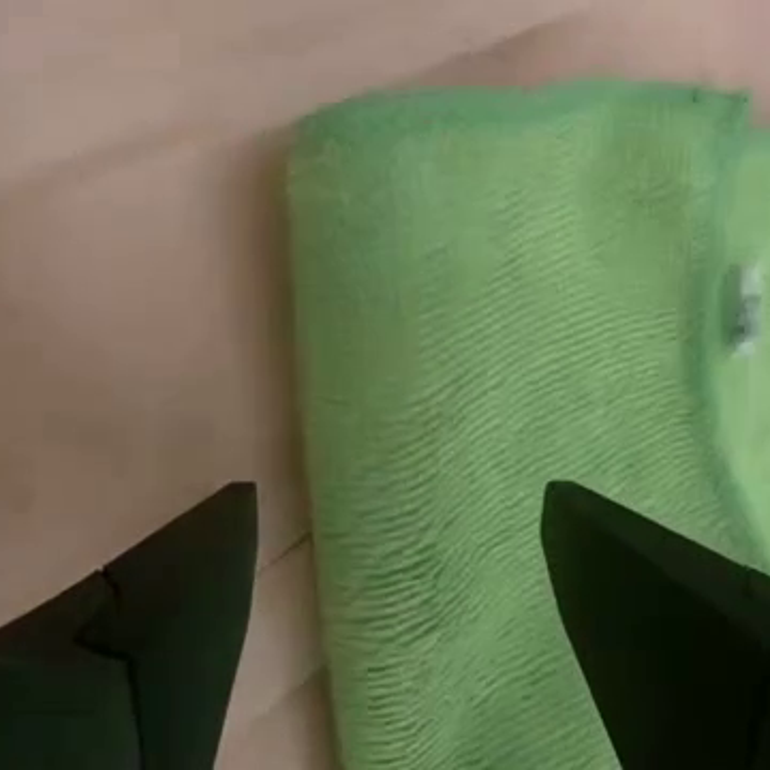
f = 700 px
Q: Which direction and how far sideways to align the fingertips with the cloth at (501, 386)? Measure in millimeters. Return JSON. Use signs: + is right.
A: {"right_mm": 20}
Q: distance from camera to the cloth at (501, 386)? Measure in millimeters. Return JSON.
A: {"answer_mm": 135}
